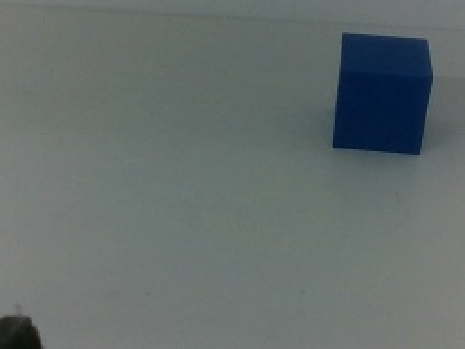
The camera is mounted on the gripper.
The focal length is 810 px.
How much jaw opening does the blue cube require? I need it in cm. 4.9 centimeters
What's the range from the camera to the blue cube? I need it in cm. 44.8 centimeters
